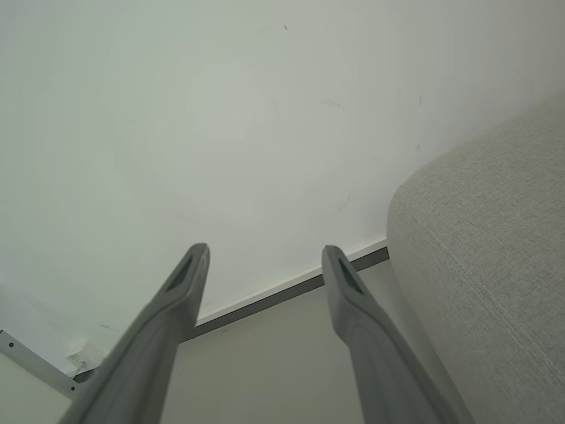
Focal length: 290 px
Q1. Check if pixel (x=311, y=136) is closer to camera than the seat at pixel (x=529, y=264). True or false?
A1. False

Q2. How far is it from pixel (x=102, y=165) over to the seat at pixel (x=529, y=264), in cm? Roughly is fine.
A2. 75

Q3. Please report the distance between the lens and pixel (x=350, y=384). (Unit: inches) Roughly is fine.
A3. 22

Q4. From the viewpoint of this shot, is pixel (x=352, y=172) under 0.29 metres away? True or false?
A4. False

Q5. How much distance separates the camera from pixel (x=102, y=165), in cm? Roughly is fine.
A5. 64

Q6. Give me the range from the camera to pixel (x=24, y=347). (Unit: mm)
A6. 725

